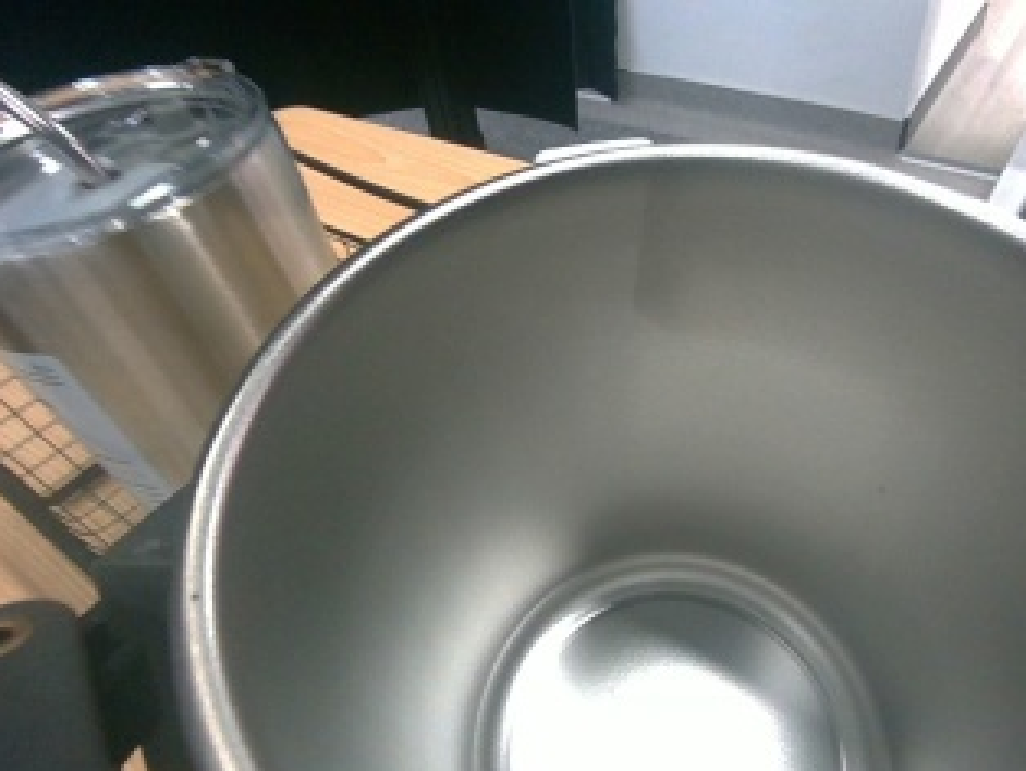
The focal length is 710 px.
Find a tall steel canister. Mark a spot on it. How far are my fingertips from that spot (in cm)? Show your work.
Where the fingertips would meet: at (675, 446), depth ≈ 11.2 cm
Tall steel canister: at (122, 285), depth ≈ 15.7 cm
Ahead = object depth − fingertip depth = 15.7 − 11.2 = 4.5 cm
Right of the fingertips ≈ -12.0 cm
Down from the fingertips ≈ -3.2 cm
Distance = √(ahead² + right² + down²) = √(4.5² + (-12.0)² + (-3.2)²) = 13.2 cm
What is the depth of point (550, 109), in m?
1.52
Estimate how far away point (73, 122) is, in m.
0.17
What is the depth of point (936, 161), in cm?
154.4
